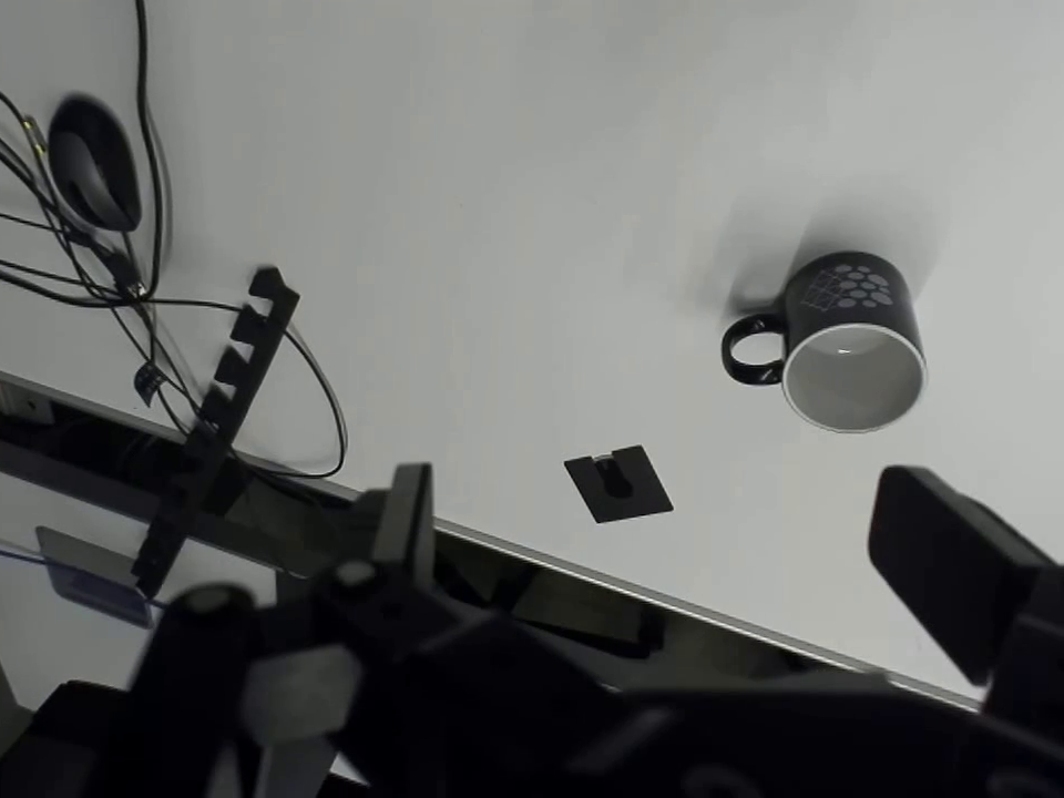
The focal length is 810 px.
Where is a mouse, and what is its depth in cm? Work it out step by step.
Location: (93, 164)
Edges: (54, 178), (132, 153)
Apparent span = sqrt((132 - 54)^2 + (178 - 153)^2) = 82 px
Real span: about 6.8 cm
Distance from the camera = focal length * real span / apparent span = 810 * 6.8 / 82 = 67.2 cm
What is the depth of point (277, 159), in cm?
66.5
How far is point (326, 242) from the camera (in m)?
0.698
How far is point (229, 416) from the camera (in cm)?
85.0
